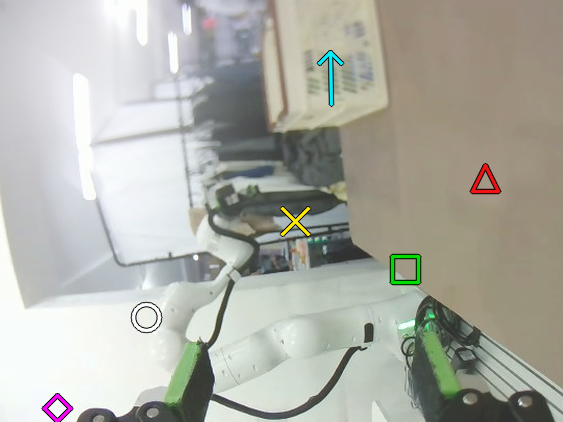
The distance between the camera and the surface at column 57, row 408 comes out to 1.6 metres.
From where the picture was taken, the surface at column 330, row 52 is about 0.7 metres away.
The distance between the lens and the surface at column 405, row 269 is 0.7 metres.
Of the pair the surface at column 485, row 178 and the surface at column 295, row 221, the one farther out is the surface at column 295, row 221.
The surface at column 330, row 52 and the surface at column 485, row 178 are 0.4 metres apart.
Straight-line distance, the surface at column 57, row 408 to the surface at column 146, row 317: 0.9 metres.
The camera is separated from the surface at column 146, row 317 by 1.5 metres.
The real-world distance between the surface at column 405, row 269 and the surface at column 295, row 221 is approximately 1.2 metres.
